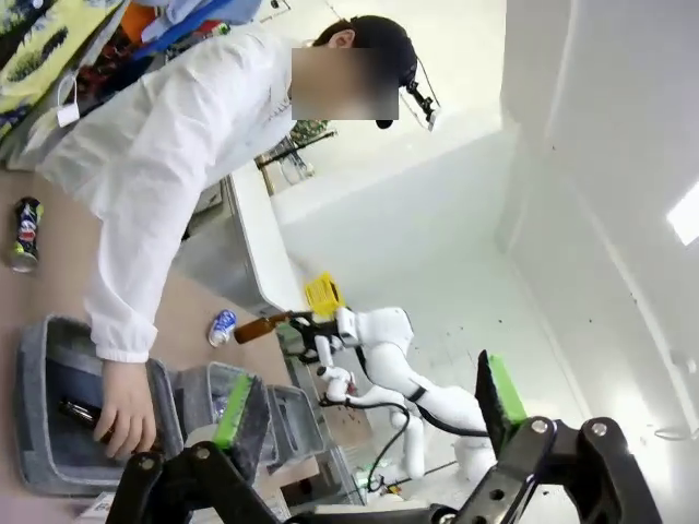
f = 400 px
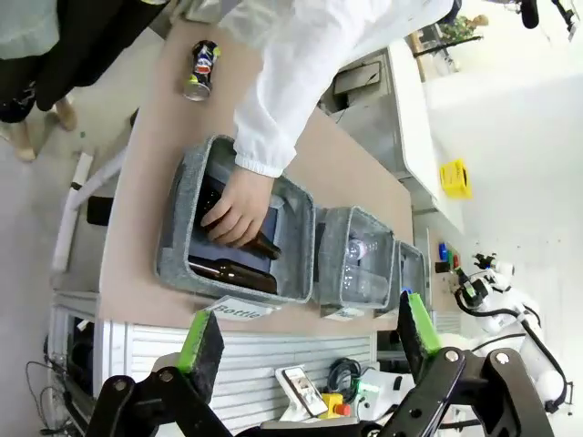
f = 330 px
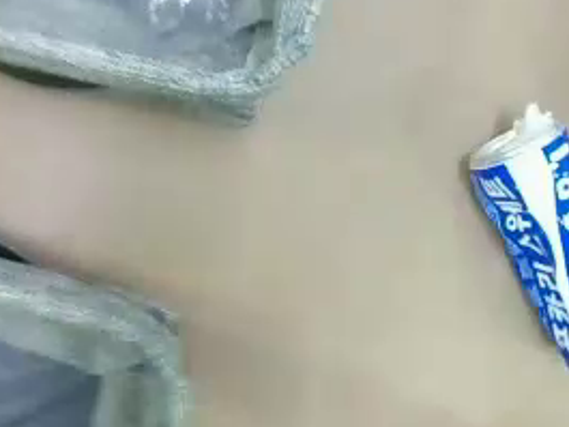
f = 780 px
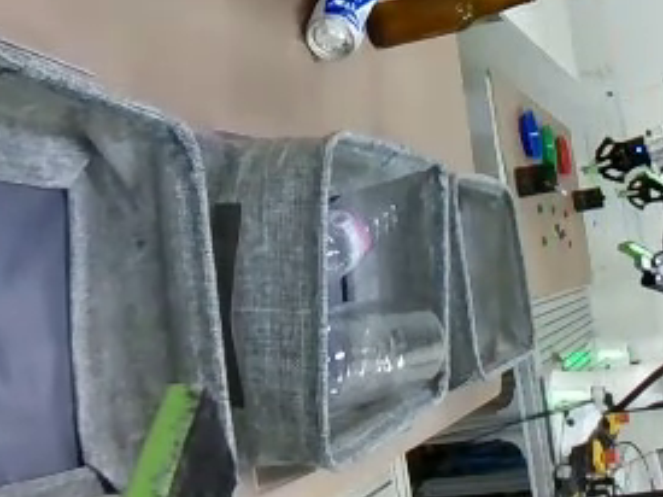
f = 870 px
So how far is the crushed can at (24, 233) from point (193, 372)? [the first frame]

approx 0.40 m

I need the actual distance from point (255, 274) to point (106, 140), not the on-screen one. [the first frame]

Looks like 1.02 m.

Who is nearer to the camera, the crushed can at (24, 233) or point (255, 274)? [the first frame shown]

It looks like the crushed can at (24, 233) is nearer.

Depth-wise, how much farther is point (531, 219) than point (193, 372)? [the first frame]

Estimated 2.16 m.

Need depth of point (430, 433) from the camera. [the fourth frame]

About 0.95 m from the camera.

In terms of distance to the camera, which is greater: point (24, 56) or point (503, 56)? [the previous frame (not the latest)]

I'd go with point (503, 56).

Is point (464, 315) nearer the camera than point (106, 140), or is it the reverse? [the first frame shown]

The closer one is point (106, 140).

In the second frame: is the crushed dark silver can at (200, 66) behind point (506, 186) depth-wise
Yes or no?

No

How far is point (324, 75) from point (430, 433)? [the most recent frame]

~0.41 m

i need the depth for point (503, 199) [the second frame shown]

Approximately 3.18 m.

